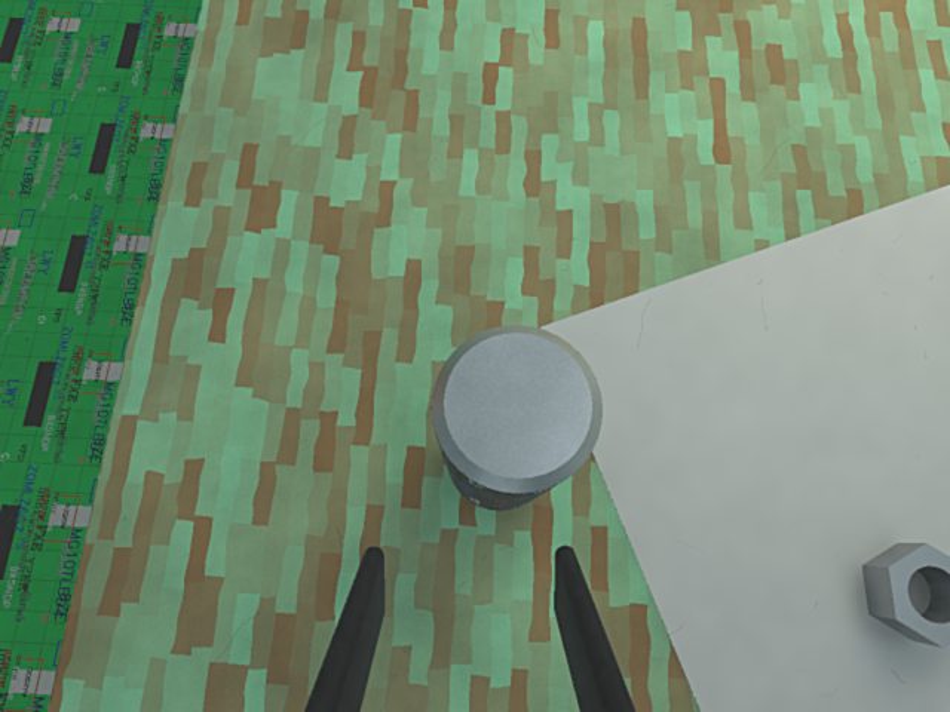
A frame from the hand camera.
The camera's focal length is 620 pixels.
Prompt: depth of the can
A: 18.6 centimeters
B: 36.2 centimeters
Response: A

Prompt: If I'm the end effector, what's the offset to the nut from my fingertips?
A: right 19.1 centimeters, then down 8.5 centimeters, then forward 15.2 centimeters
B: left 19.1 centimeters, then down 8.5 centimeters, then forward 15.2 centimeters
C: right 19.1 centimeters, then up 8.5 centimeters, then forward 15.2 centimeters
D: left 19.1 centimeters, then up 8.5 centimeters, then forward 15.2 centimeters
Response: A

Prompt: What translation, sideways and vertical only, points the jaws at the can?
Response: right 1.4 centimeters, then up 1.5 centimeters

